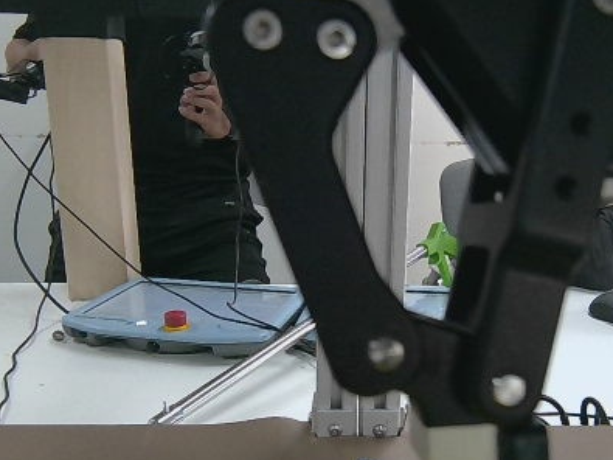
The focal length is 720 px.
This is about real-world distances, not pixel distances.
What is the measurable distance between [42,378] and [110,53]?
498 millimetres

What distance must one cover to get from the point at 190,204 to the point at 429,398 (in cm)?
137.4

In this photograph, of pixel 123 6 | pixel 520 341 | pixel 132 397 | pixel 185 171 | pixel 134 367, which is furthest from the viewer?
pixel 185 171

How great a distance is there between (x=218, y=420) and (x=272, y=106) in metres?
0.716

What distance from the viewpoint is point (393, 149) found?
473mm

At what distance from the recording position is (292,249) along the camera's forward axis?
0.341 ft

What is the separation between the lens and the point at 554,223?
0.104 meters

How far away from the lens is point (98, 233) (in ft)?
3.847

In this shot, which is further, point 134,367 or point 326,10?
point 134,367

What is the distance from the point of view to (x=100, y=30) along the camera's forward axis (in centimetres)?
110.9

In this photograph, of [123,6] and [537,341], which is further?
[123,6]

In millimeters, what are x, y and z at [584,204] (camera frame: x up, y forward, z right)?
(4, 104, 41)

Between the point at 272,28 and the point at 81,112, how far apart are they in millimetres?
1083

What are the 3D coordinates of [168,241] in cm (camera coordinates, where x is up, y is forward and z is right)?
(-2.4, 141.7, -26.3)

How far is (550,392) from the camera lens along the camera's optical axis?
0.829 meters

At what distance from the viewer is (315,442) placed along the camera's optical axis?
0.521 meters

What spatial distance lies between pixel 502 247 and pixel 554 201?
0.011m

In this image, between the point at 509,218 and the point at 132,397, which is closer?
the point at 509,218

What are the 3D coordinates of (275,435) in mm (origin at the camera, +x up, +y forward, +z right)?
(-154, 534, -23)

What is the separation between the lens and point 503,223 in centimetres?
10.7

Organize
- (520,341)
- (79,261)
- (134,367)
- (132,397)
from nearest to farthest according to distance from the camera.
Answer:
(520,341) < (132,397) < (134,367) < (79,261)

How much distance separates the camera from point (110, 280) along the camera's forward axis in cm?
118.6
